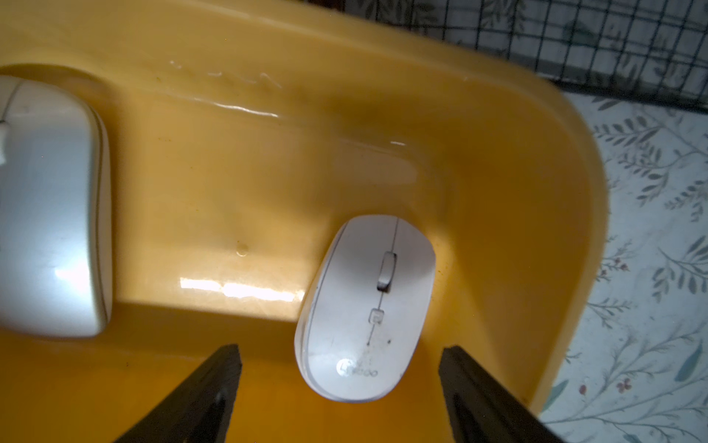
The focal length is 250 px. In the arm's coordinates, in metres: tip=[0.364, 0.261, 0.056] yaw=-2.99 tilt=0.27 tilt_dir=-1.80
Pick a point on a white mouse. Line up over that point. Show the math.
White mouse: pixel (368, 306)
Where the gripper would land: (340, 315)
Error right in the picture ≈ 0.015 m
Error up in the picture ≈ 0.004 m
Picture right, in the arm's axes = (cos(yaw), sin(yaw)) = (cos(-2.99), sin(-2.99)) = (-0.989, -0.151)
Picture up, in the arm's axes = (-sin(yaw), cos(yaw)) = (0.151, -0.989)
Move = error right · picture right + error up · picture up = 0.015 · (-0.989, -0.151) + 0.004 · (0.151, -0.989) = (-0.014, -0.006) m
Target = tip + move = (0.364, 0.261) + (-0.014, -0.006) = (0.350, 0.255) m
Distance to move = √((-0.014)² + (-0.006)²) = 0.015 m
Lined up already (within 0.02 m)? 0.015 < 0.02, so yes
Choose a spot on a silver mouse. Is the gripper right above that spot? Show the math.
Silver mouse: pixel (50, 210)
Where the gripper would land: (340, 315)
Error right in the picture ≈ -0.112 m
Error up in the picture ≈ 0.051 m
Picture right, in the arm's axes = (cos(yaw), sin(yaw)) = (cos(-2.99), sin(-2.99)) = (-0.989, -0.151)
Picture up, in the arm's axes = (-sin(yaw), cos(yaw)) = (0.151, -0.989)
Move = error right · picture right + error up · picture up = -0.112 · (-0.989, -0.151) + 0.051 · (0.151, -0.989) = (0.118, -0.034) m
Target = tip + move = (0.364, 0.261) + (0.118, -0.034) = (0.482, 0.227) m
Distance to move = √(0.118² + (-0.034)²) = 0.123 m
Lined up (within 0.02 m)? 0.123 ≥ 0.02, so no
